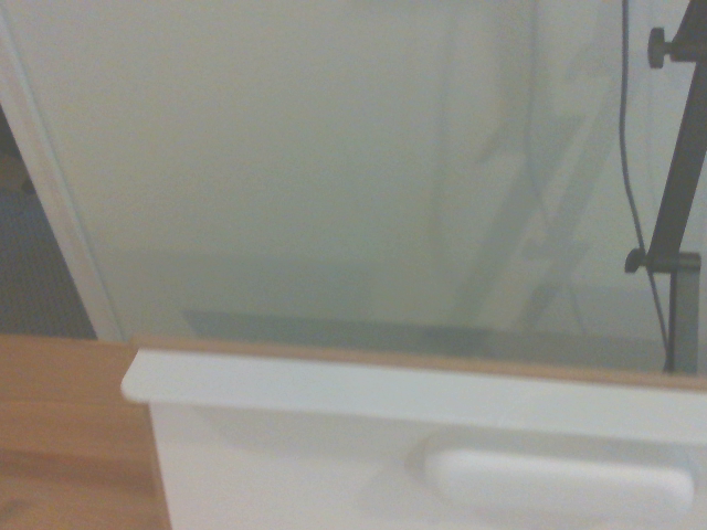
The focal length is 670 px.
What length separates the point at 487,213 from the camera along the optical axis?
0.956m

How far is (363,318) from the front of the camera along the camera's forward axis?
3.716 ft

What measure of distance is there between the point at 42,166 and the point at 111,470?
0.602 m

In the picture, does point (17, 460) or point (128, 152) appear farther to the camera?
point (128, 152)

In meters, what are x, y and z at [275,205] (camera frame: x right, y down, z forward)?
(-0.113, -0.102, 1.014)

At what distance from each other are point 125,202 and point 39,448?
520 mm

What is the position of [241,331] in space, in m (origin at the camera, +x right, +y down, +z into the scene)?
(-0.197, 0.107, 1.207)

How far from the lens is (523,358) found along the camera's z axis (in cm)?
112.6

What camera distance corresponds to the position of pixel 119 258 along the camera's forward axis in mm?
1143

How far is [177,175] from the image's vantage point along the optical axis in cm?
101.0

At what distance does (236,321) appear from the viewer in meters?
1.193

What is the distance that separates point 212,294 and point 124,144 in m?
0.298

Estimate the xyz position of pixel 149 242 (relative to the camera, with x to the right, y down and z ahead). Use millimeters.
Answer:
(-331, -51, 1107)

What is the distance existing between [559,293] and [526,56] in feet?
1.241

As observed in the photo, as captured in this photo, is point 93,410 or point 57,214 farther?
point 57,214

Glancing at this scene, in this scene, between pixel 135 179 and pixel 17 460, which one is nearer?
pixel 17 460

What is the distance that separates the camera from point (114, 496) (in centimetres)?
58.9

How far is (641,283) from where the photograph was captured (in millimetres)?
987

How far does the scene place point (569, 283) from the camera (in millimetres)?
1009

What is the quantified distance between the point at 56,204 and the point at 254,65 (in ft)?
1.420

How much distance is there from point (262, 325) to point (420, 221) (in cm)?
37.0
